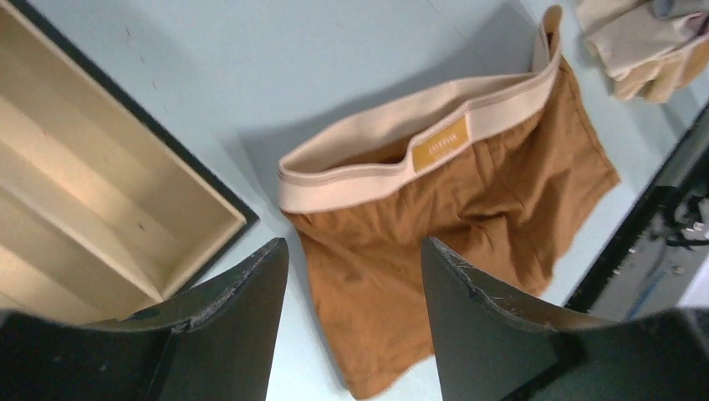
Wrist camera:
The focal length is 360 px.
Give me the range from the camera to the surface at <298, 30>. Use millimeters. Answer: approximately 246 mm
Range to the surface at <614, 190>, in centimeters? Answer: approximately 38.4 cm
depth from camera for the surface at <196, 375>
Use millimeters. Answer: approximately 66 mm
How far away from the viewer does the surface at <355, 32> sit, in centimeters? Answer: approximately 26.1 cm
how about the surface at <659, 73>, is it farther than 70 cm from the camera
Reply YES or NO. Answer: NO
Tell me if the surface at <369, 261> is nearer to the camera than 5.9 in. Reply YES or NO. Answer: NO
